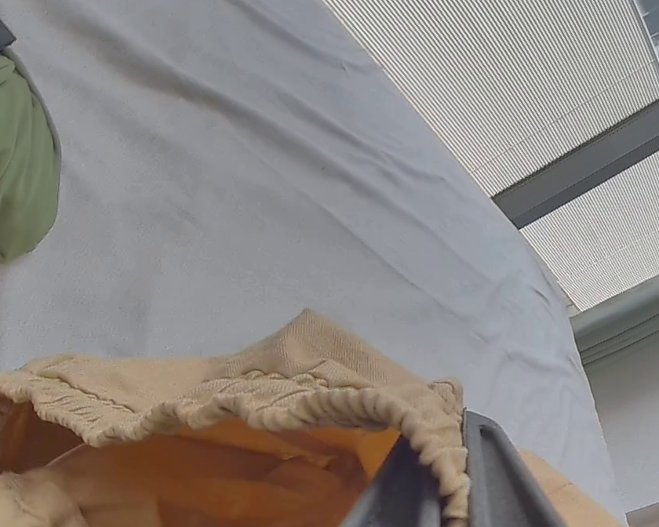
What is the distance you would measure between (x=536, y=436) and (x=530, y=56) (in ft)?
3.52

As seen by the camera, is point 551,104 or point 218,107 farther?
point 551,104

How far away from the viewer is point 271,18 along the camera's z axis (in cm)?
63.8

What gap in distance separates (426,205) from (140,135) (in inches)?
22.50

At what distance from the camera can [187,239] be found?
0.36 m

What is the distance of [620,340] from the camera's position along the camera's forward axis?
1.61 metres

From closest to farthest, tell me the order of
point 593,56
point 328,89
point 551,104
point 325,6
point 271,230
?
point 271,230 < point 328,89 < point 325,6 < point 593,56 < point 551,104

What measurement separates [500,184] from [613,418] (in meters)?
1.34

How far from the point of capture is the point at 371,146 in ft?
2.35

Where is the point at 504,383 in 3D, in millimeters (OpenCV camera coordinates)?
(304, 226, 679)

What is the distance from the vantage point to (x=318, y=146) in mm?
576

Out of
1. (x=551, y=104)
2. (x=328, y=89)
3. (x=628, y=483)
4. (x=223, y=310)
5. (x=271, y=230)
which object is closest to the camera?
(x=223, y=310)

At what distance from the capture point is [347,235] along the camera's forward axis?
0.54 meters

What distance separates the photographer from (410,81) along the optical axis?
117.0 cm

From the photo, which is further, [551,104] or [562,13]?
[551,104]

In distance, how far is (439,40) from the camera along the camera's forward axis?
1.06 meters

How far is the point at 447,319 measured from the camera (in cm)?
63.5

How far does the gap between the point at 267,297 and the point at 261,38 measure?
16.63 inches

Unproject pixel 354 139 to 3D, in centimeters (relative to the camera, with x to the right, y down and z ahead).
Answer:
(3.9, -21.1, 68.0)

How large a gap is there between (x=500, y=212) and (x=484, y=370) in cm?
79.1

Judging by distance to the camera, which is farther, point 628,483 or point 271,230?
point 628,483

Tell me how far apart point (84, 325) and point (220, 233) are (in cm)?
15.4

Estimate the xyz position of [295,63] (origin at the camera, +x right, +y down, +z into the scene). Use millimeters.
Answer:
(-68, -326, 633)
